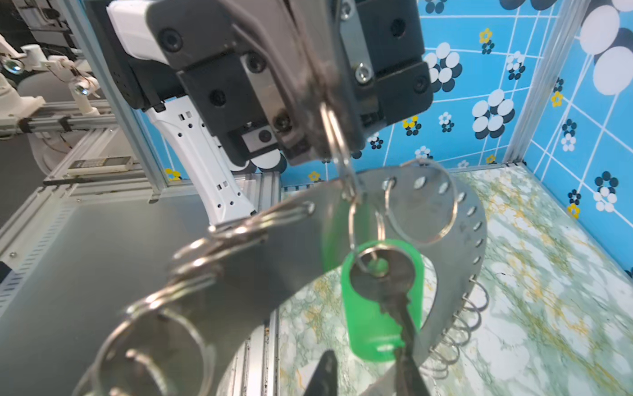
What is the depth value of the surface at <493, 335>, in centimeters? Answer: Around 45.9 centimeters
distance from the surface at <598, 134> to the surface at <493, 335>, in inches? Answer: Around 19.9 inches
